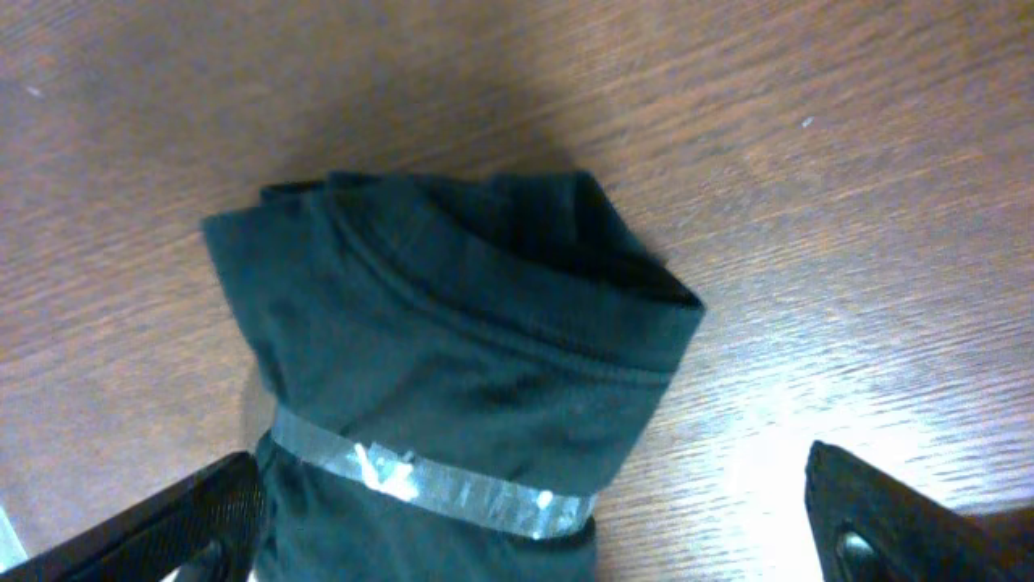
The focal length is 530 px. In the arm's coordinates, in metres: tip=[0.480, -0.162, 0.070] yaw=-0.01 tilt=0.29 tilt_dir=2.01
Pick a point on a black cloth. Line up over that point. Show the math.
Black cloth: at (469, 322)
Spot straight below the gripper: (533, 395)
Offset right in the picture ≈ -0.017 m
Offset up in the picture ≈ 0.019 m
Picture right, in the arm's axes = (cos(yaw), sin(yaw)) = (cos(-0.01), sin(-0.01)) = (1.000, -0.010)
Picture up, in the arm's axes = (-sin(yaw), cos(yaw)) = (0.010, 1.000)
Move = offset right × picture right + offset up × picture up = -0.017 × (1.000, -0.010) + 0.019 × (0.010, 1.000) = (-0.017, 0.019) m
New position = tip + move = (0.480, -0.162) + (-0.017, 0.019) = (0.463, -0.143) m
Length of the move = √((-0.017)² + 0.019²) = 0.025 m
Lined up before moving (within 0.02 m)? 0.025 ≥ 0.02, so no
